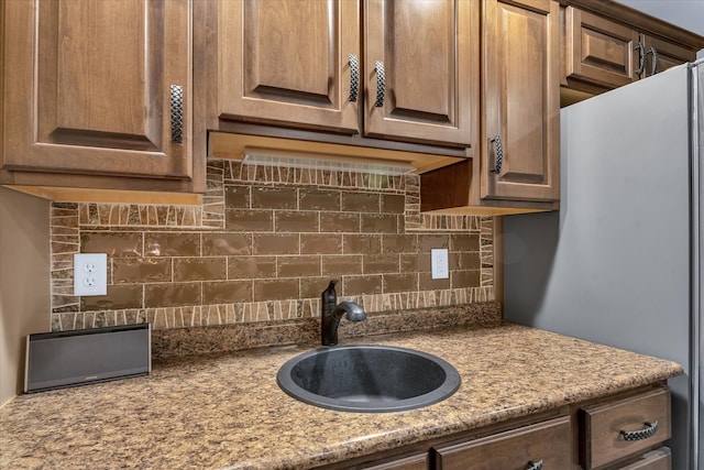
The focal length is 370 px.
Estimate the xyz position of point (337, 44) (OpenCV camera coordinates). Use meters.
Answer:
(-0.04, -0.52, 1.02)

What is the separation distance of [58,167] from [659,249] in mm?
1616

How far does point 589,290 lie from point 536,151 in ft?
1.76

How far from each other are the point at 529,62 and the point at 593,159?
0.41m

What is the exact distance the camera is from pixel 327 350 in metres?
1.24

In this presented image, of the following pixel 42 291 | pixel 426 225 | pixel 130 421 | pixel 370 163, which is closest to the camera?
pixel 130 421

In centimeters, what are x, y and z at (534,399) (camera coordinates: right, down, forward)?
(42, 38, 86)

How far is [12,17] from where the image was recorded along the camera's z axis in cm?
76

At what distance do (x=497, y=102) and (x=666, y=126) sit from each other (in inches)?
19.4

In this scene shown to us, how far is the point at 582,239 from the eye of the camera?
1359 millimetres

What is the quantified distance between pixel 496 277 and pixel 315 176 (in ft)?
3.15

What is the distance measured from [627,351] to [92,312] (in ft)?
5.49

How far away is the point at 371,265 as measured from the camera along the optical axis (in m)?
1.46

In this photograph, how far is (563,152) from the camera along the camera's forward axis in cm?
141

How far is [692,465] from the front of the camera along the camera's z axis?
43.0 inches

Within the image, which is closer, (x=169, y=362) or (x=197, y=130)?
(x=197, y=130)

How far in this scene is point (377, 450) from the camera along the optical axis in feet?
2.31

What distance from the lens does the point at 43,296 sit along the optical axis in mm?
1014

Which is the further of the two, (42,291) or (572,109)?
(572,109)

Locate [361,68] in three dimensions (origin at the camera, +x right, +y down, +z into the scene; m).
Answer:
(0.03, -0.47, 1.05)

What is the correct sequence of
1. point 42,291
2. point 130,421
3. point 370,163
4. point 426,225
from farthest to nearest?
1. point 426,225
2. point 370,163
3. point 42,291
4. point 130,421

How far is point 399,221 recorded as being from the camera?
59.6 inches

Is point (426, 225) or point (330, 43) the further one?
point (426, 225)
